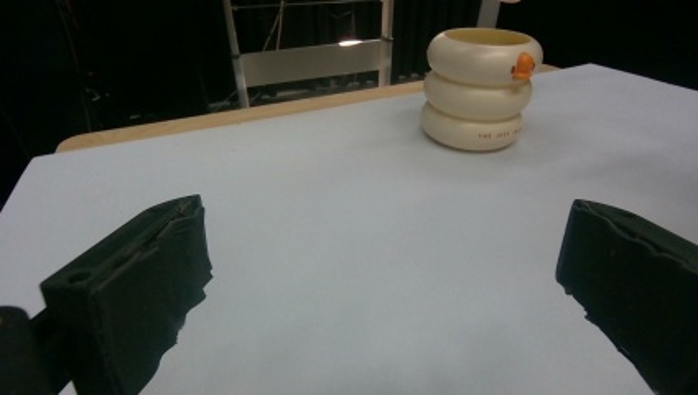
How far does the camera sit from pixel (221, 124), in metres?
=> 0.462 metres
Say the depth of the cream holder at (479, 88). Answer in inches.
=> 12.4 inches
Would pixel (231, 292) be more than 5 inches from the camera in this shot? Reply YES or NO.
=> YES
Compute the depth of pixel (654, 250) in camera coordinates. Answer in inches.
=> 2.5 inches
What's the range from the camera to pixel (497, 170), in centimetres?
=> 32.4 centimetres
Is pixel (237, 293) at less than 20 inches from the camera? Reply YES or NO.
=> YES
